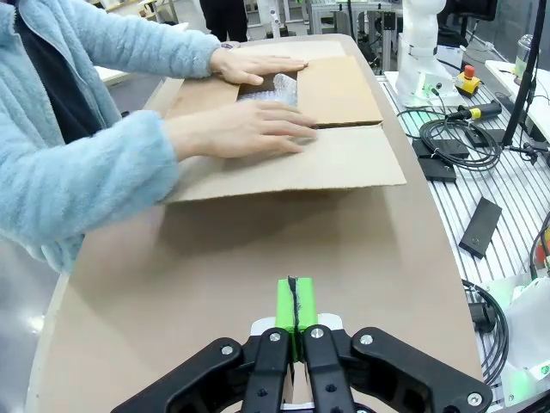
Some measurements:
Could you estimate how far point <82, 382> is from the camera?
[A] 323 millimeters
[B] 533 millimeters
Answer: [A] 323 millimeters
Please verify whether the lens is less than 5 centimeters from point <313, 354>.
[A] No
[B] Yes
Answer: [A] No
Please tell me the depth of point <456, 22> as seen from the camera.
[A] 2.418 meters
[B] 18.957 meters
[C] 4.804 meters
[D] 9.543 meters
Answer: [A] 2.418 meters
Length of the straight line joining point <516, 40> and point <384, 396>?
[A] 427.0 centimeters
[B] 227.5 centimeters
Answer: [A] 427.0 centimeters
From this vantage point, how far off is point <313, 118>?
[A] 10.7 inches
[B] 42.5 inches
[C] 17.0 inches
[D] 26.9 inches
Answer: [C] 17.0 inches
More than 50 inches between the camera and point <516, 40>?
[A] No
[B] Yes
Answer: [B] Yes
